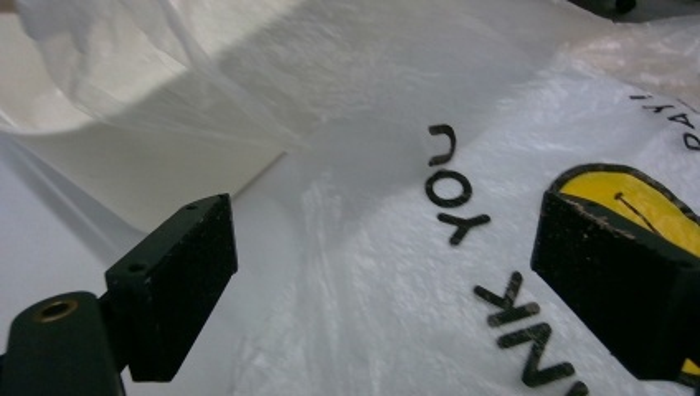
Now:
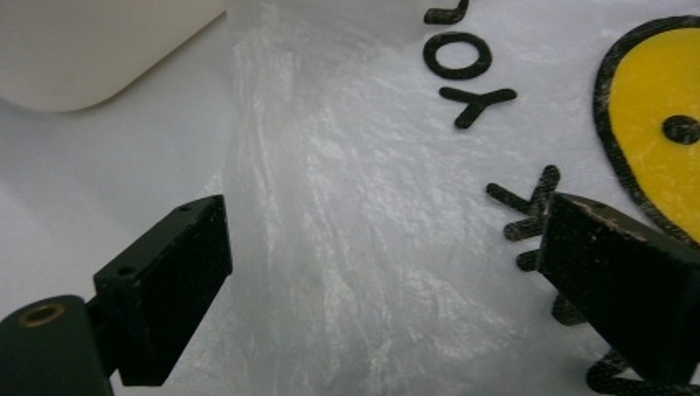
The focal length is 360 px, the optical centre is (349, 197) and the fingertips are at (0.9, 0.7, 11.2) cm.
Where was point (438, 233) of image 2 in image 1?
[443, 322]
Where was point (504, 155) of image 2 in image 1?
[484, 265]
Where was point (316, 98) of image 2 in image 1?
[356, 224]
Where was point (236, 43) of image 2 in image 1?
[304, 191]
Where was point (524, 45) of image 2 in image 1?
[493, 181]
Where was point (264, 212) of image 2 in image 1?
[329, 313]
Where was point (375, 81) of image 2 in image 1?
[394, 209]
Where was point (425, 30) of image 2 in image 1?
[427, 170]
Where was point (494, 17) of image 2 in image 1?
[472, 159]
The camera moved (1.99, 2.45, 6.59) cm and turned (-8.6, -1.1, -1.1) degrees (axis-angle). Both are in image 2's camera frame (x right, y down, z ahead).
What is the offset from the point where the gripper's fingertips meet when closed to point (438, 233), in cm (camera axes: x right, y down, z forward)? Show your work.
Match in image 1: (443, 322)
Lens distortion: small
Corrected for the turn = (443, 322) rotated by (8.6, 1.1, 1.1) degrees = (445, 266)
Disparity in y = 266 − 233 = 33 px
Pixels from centre = 266 − 197 = 69 px
Depth = (focal length × move down − pixels from centre × move ahead) ÷ disparity = (360 × 2.45 − 69 × 6.59) ÷ 33 = (882 − 454.71) ÷ 33 = 427.29 ÷ 33 = 12.9 cm
Right of the camera = (x − centre x) × depth ÷ focal length = (438 − 349) × 12.9 ÷ 360 = 3.2 cm
Down from the camera = (y − centre y) × depth ÷ focal length = (233 − 197) × 12.9 ÷ 360 = 1.3 cm
From the fingertips = (right, down, depth) − fingertips = (3.2, 1.3, 12.9) − (0.9, 0.7, 11.2) = (2.3, 0.6, 1.7) cm
Would the fingertips close on that exact spot? maybe
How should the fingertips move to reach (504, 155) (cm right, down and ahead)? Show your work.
Match in image 1: (484, 265)
Lens distortion: small
Corrected for the turn = (484, 265) rotated by (8.6, 1.1, 1.1) degrees = (489, 213)
Disparity in y = 213 − 155 = 58 px
Pixels from centre = 213 − 197 = 16 px
Depth = (focal length × move down − pixels from centre × move ahead) ÷ disparity = (360 × 2.45 − 16 × 6.59) ÷ 58 = (882 − 105.44) ÷ 58 = 776.56 ÷ 58 = 13.4 cm
Right of the camera = (x − centre x) × depth ÷ focal length = (504 − 349) × 13.4 ÷ 360 = 5.8 cm
Down from the camera = (y − centre y) × depth ÷ focal length = (155 − 197) × 13.4 ÷ 360 = -1.6 cm
From the fingertips = (right, down, depth) − fingertips = (5.8, -1.6, 13.4) − (0.9, 0.7, 11.2) = (4.9, -2.3, 2.2) cm
Would the fingertips close on that exact spot? no
